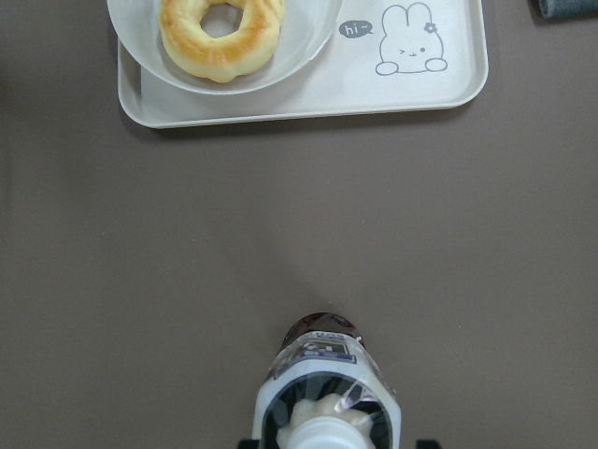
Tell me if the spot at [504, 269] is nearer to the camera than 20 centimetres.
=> no
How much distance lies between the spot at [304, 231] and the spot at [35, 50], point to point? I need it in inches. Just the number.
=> 11.4
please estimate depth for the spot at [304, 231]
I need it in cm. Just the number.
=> 35.4
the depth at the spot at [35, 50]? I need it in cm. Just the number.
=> 38.3
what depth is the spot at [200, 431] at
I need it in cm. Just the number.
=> 34.0
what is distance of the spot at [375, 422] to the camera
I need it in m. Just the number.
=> 0.171
